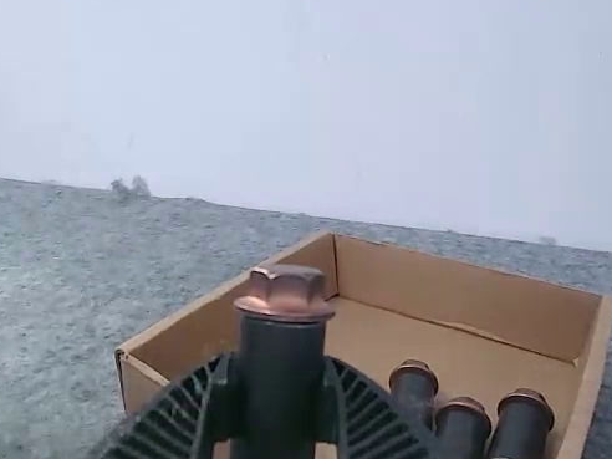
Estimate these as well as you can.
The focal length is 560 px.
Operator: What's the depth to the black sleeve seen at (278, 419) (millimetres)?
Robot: The camera is 113 millimetres from the black sleeve seen at (278, 419).
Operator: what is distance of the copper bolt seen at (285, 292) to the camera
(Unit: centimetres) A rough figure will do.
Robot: The copper bolt seen at (285, 292) sits about 11 centimetres away.
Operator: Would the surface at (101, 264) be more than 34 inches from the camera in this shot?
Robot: no
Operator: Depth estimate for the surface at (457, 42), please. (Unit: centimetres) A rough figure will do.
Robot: About 38 centimetres.
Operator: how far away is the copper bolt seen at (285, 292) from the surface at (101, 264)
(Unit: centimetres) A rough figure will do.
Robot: It comes to 31 centimetres.
